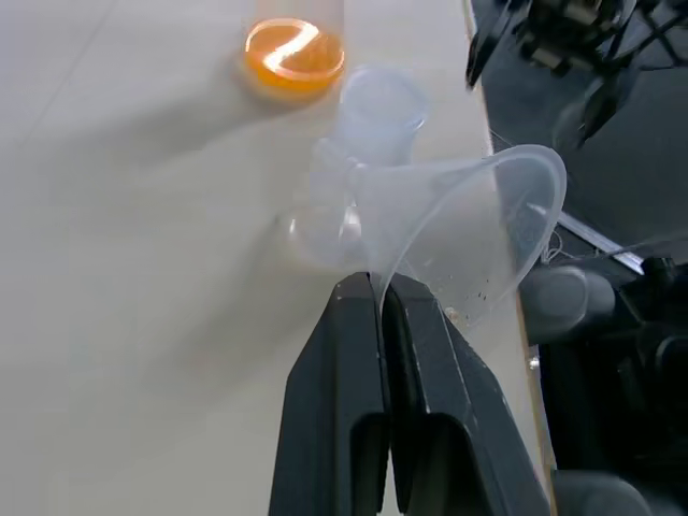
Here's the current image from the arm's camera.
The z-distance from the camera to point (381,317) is 7.2 centimeters.
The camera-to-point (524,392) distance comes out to 28.3 centimeters.
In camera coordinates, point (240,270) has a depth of 28.8 centimeters.
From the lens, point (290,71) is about 38.3 centimeters away.
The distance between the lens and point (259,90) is 38.2 centimeters.
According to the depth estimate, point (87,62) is 36.8 centimeters from the camera.
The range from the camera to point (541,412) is 27.8 centimeters.
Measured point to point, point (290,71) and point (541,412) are 34.8 centimeters apart.
